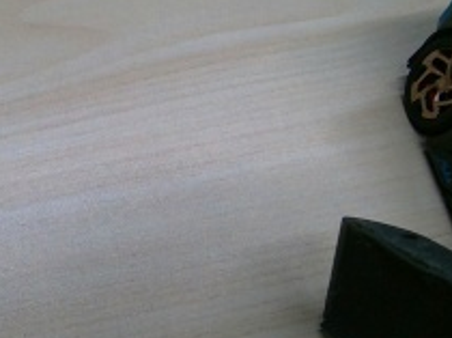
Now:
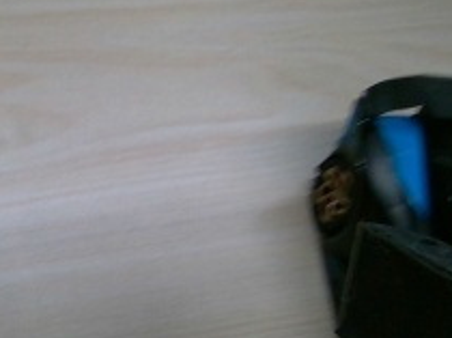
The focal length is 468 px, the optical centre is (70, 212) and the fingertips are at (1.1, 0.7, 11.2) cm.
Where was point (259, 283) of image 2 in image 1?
[353, 197]
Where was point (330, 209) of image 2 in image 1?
[436, 103]
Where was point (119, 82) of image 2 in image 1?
out of view
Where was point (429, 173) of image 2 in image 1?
out of view
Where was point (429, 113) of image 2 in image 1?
out of view
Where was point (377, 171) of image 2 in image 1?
out of view
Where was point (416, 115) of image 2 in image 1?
out of view
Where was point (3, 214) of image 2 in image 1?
[36, 138]
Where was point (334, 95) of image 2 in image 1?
out of view
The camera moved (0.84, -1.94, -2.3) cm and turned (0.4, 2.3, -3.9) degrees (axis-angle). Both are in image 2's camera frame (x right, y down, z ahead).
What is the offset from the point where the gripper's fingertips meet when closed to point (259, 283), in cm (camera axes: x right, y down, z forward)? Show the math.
Match in image 1: (353, 197)
Lens distortion: small
Without the rotation = (353, 197) rotated by (-0.4, -2.3, 3.9) degrees = (328, 219)
Shift in x = 328 - 259 = 69 px
Pixels from centre = 328 - 70 = 258 px
Depth = (focal length * move right - pixels from centre * move ahead) / shift = (468 * 0.84 - 258 * (-2.3)) / 69 = (393.12 - (-593.4)) / 69 = 986.52 / 69 = 14.3 cm
Right of the camera = (x - centre x) * depth / focal length = (259 - 70) * 14.3 / 468 = 5.8 cm
Down from the camera = (y - centre y) * depth / focal length = (283 - 212) * 14.3 / 468 = 2.2 cm
Offset = (right, down, depth) - fingertips = (5.8, 2.2, 14.3) - (1.1, 0.7, 11.2) = (4.7, 1.5, 3.1) cm
Would closing now pinch that exact spot? no
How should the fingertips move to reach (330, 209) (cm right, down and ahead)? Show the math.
Match in image 1: (436, 103)
Lens distortion: small
Without the rotation = (436, 103) rotated by (-0.4, -2.3, 3.9) degrees = (412, 133)
Shift in x = 412 - 330 = 82 px
Pixels from centre = 412 - 70 = 342 px
Depth = (focal length * move right - pixels from centre * move ahead) / shift = (468 * 0.84 - 342 * (-2.3)) / 82 = (393.12 - (-786.6)) / 82 = 1179.72 / 82 = 14.4 cm
Right of the camera = (x - centre x) * depth / focal length = (330 - 70) * 14.4 / 468 = 8.0 cm
Down from the camera = (y - centre y) * depth / focal length = (209 - 212) * 14.4 / 468 = -0.1 cm
Offset = (right, down, depth) - fingertips = (8.0, -0.1, 14.4) - (1.1, 0.7, 11.2) = (6.9, -0.8, 3.2) cm
Would closing now pinch that exact spot? no
